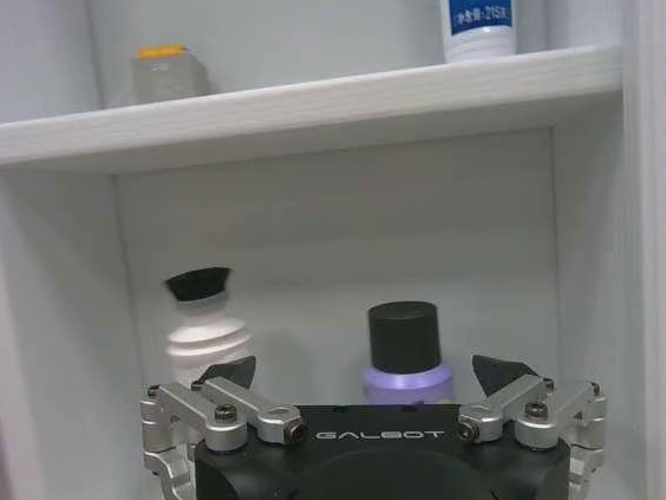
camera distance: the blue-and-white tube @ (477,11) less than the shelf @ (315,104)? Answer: Nope
